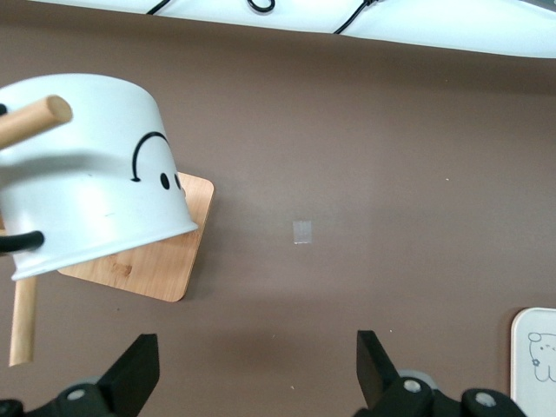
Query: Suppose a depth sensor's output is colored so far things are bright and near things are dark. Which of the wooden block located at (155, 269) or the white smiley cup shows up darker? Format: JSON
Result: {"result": "the white smiley cup"}
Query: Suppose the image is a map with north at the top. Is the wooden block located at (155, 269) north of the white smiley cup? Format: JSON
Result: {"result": "no"}
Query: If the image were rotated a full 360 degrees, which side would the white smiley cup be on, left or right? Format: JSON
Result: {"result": "left"}
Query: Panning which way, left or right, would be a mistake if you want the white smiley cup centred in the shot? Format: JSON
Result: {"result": "right"}
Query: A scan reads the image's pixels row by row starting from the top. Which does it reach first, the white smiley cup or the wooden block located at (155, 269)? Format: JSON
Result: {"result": "the white smiley cup"}
